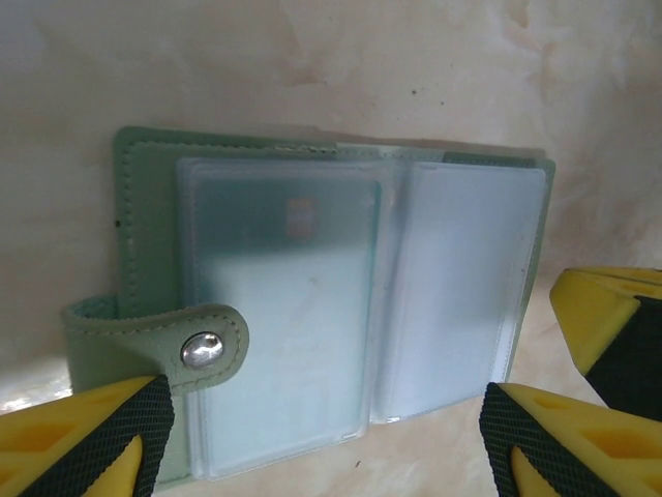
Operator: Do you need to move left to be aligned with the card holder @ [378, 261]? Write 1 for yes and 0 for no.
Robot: 0
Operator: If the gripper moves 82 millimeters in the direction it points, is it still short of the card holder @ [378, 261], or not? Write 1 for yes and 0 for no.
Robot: 0
